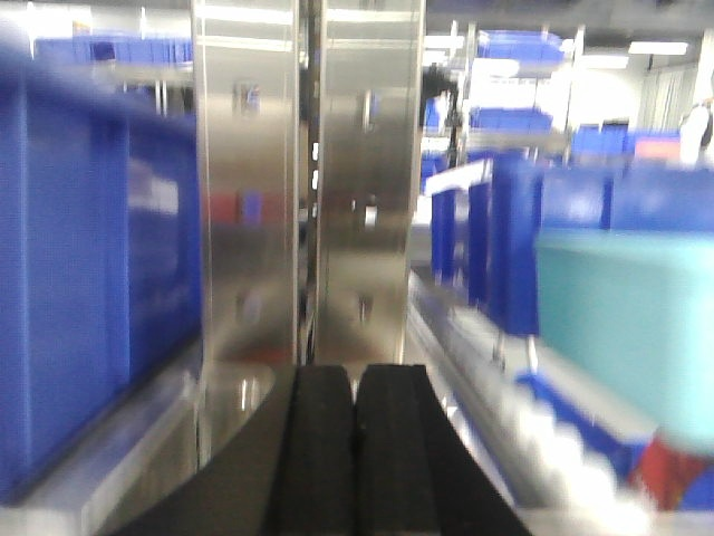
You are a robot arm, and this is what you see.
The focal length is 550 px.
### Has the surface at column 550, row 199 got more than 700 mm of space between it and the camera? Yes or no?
No.

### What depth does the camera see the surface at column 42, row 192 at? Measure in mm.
235

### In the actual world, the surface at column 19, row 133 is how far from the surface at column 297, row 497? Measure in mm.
200

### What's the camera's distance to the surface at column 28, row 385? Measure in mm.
228

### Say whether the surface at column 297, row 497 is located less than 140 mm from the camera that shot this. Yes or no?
Yes.

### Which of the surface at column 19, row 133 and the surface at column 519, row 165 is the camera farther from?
surface at column 519, row 165

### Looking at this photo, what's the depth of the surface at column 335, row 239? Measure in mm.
279

